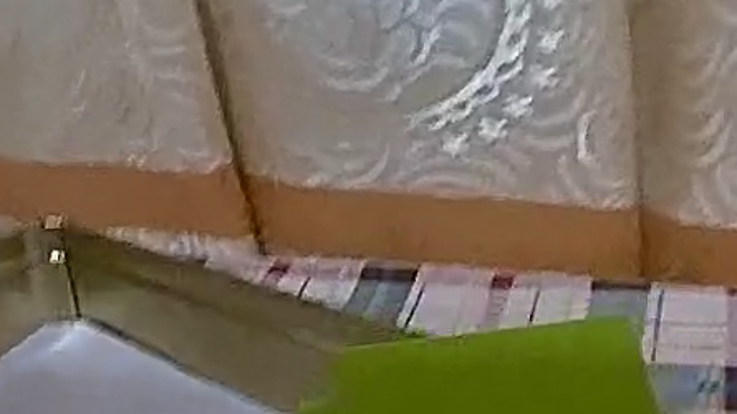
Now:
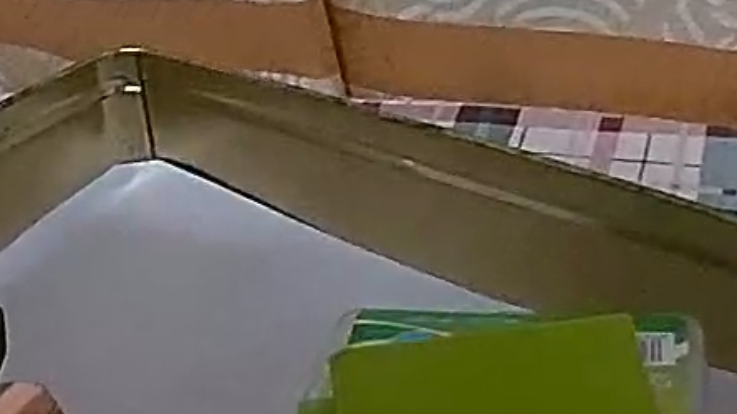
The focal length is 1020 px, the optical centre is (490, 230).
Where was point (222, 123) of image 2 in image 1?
[138, 291]
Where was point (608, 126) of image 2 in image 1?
[499, 283]
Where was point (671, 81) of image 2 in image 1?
[558, 239]
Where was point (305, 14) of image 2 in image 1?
[218, 181]
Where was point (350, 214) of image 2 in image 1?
[252, 376]
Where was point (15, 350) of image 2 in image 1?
out of view
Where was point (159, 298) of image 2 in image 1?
out of view
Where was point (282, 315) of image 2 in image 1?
out of view
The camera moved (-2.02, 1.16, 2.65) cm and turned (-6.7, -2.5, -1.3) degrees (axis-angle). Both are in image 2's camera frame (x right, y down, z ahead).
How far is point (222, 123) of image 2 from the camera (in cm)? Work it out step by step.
Same point in image 1: (138, 291)
Lens distortion: too large to triangulate
Depth by eye ≈ 28.6 cm
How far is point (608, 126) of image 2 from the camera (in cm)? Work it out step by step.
Same point in image 1: (499, 283)
Lens distortion: small
Corrected for the turn = (499, 283) rotated by (6.7, 2.5, 1.3) degrees = (544, 164)
Shift in x = 544 - 608 = -64 px
Pixels from centre = 544 - 490 = 54 px
Depth = (focal length × move right - pixels from centre × move ahead) / shift = (1020 × (-2.02) - 54 × 2.65) / (-64) = (-2060.4 - 143.1) / (-64) = -2203.5 / (-64) = 34.4 cm
